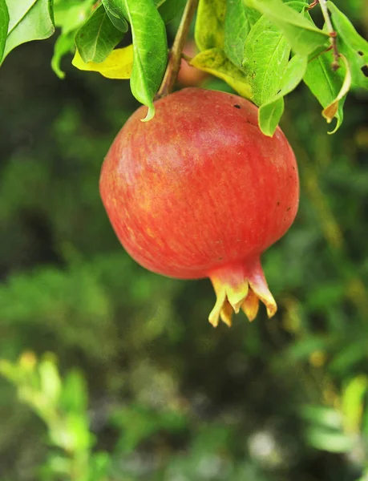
Let's figure out how wide the red pomegranate fruit is. 0.081 m
Planning a pinch grasp on the yellow calyx tip at pixel [240, 293]: how wide is it? 0.027 m
For this image, determine the depth of the yellow calyx tip at pixel [240, 293]. 0.408 m
